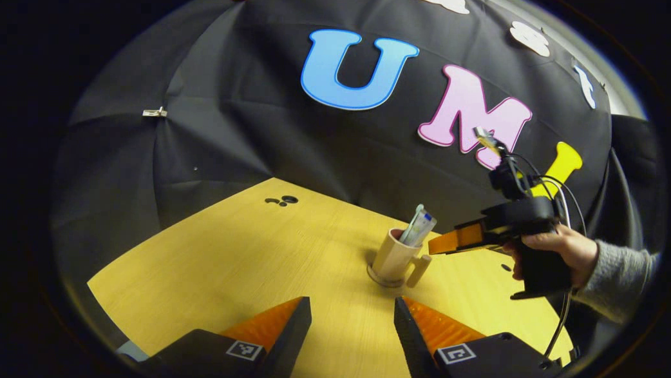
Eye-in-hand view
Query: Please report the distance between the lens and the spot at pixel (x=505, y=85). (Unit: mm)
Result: 412
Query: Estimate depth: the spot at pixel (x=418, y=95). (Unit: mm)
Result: 513
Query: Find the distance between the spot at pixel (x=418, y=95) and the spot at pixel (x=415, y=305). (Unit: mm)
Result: 597
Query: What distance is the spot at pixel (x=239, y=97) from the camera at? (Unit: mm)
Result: 597
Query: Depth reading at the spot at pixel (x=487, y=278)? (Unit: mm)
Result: 445
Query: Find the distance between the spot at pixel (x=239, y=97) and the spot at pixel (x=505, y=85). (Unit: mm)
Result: 884
